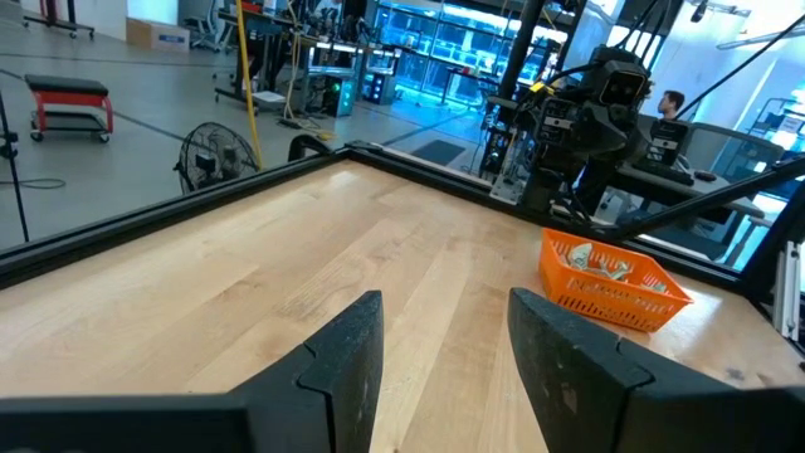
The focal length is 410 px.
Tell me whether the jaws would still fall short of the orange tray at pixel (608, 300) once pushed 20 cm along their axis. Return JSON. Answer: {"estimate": true}
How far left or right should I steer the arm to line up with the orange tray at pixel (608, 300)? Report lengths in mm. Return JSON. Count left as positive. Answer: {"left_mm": -212}
